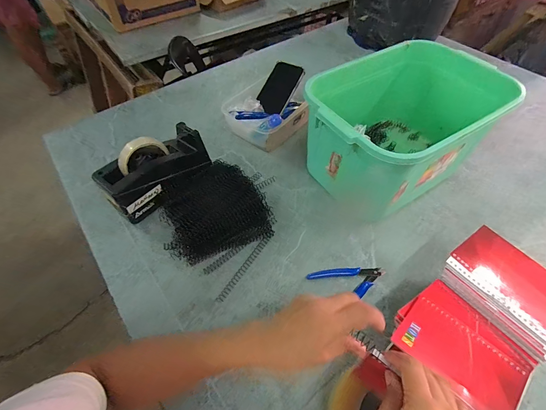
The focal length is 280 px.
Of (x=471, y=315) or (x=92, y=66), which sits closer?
(x=471, y=315)

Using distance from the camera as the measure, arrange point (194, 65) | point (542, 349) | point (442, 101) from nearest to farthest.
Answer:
point (542, 349) → point (442, 101) → point (194, 65)

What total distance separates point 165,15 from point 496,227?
5.728 ft

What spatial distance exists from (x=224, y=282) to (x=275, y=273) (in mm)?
87

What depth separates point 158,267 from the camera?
0.50m

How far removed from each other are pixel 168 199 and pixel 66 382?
344 mm

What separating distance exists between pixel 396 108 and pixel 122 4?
4.826ft

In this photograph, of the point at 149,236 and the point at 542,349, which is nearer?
the point at 542,349

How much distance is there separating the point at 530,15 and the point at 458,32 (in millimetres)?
755

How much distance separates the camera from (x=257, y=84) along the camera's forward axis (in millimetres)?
748

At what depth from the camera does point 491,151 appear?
0.65 meters

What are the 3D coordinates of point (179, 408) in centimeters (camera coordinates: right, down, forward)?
(-12.3, 26.6, 37.4)

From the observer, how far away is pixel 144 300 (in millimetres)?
465

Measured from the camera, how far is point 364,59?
0.55 meters

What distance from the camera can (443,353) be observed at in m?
0.33

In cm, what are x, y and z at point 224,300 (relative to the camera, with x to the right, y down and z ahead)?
(-7.9, 15.4, 45.9)

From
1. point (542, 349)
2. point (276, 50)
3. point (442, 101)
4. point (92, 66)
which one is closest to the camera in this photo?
point (542, 349)

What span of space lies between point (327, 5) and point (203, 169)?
1674 millimetres

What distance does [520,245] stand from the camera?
1.669ft

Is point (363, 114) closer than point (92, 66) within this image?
Yes

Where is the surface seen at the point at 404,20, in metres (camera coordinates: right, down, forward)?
(0.388, -0.546, 0.842)

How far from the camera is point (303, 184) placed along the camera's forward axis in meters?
0.60

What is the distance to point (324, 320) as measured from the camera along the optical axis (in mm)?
277
